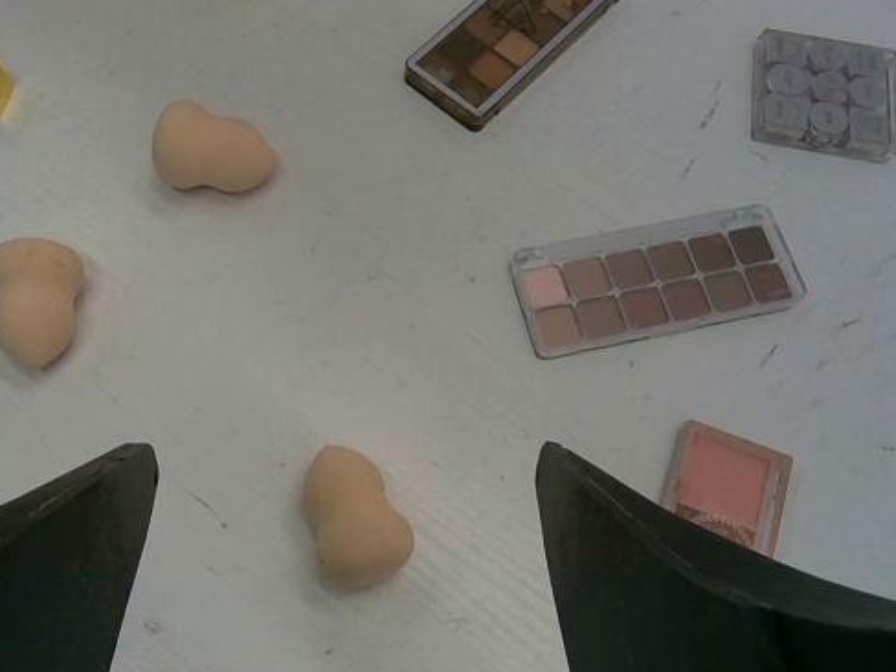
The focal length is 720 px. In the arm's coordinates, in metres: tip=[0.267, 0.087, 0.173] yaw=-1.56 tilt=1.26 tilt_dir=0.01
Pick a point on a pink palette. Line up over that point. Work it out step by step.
Pink palette: pixel (728, 483)
Where the gripper would land: (347, 552)
Offset right in the picture ≈ 0.161 m
Offset up in the picture ≈ 0.034 m
Picture right, in the arm's axes = (cos(yaw), sin(yaw)) = (cos(-1.56), sin(-1.56)) = (0.011, -1.000)
Picture up, in the arm's axes = (-sin(yaw), cos(yaw)) = (1.000, 0.011)
Move = offset right · picture right + offset up · picture up = 0.161 · (0.011, -1.000) + 0.034 · (1.000, 0.011) = (0.036, -0.161) m
Target = tip + move = (0.267, 0.087) + (0.036, -0.161) = (0.303, -0.074) m
Distance to move = √(0.036² + (-0.161)²) = 0.165 m
Already lined up (within 0.02 m)? 0.165 ≥ 0.02, so no
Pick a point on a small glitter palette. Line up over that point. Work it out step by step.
Small glitter palette: pixel (825, 92)
Where the gripper would land: (347, 552)
Offset right in the picture ≈ 0.242 m
Offset up in the picture ≈ 0.239 m
Picture right, in the arm's axes = (cos(yaw), sin(yaw)) = (cos(-1.56), sin(-1.56)) = (0.011, -1.000)
Picture up, in the arm's axes = (-sin(yaw), cos(yaw)) = (1.000, 0.011)
Move = offset right · picture right + offset up · picture up = 0.242 · (0.011, -1.000) + 0.239 · (1.000, 0.011) = (0.242, -0.239) m
Target = tip + move = (0.267, 0.087) + (0.242, -0.239) = (0.509, -0.152) m
Distance to move = √(0.242² + (-0.239)²) = 0.340 m
Already lined up (within 0.02 m)? 0.340 ≥ 0.02, so no
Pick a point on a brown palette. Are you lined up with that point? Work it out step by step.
Brown palette: pixel (524, 22)
Where the gripper would land: (347, 552)
Offset right in the picture ≈ 0.087 m
Offset up in the picture ≈ 0.280 m
Picture right, in the arm's axes = (cos(yaw), sin(yaw)) = (cos(-1.56), sin(-1.56)) = (0.011, -1.000)
Picture up, in the arm's axes = (-sin(yaw), cos(yaw)) = (1.000, 0.011)
Move = offset right · picture right + offset up · picture up = 0.087 · (0.011, -1.000) + 0.280 · (1.000, 0.011) = (0.281, -0.084) m
Target = tip + move = (0.267, 0.087) + (0.281, -0.084) = (0.548, 0.003) m
Distance to move = √(0.281² + (-0.084)²) = 0.293 m
Lined up (within 0.02 m)? 0.293 ≥ 0.02, so no
